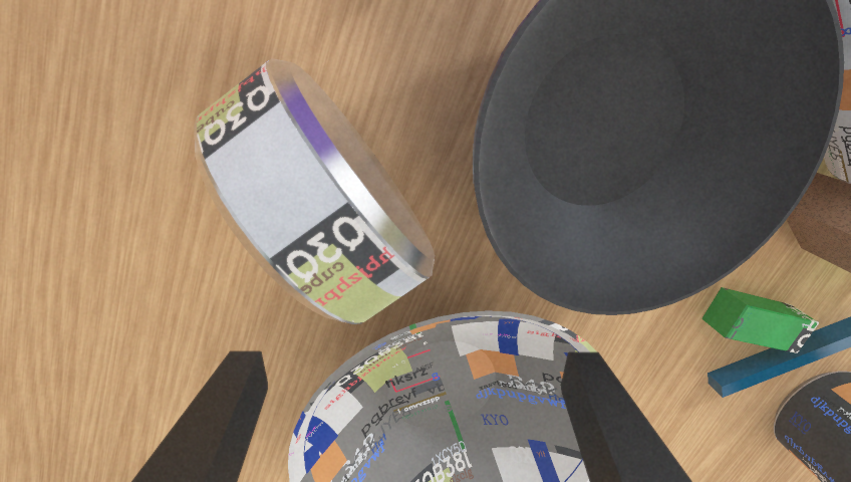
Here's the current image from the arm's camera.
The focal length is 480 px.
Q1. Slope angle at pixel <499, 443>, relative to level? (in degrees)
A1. 42

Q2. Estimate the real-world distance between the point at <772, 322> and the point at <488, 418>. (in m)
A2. 0.161

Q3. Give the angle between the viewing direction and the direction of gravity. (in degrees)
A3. 27

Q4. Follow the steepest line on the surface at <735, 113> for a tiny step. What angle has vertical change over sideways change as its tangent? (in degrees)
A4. 45

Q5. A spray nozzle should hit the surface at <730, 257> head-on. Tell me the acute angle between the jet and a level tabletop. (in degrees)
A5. 12

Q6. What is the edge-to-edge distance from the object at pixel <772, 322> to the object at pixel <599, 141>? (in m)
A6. 0.063

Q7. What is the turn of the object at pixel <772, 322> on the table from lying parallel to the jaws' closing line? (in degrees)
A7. 18

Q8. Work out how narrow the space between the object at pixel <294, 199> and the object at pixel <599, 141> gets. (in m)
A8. 0.020

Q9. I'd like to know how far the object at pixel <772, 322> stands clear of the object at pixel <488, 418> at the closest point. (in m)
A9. 0.082

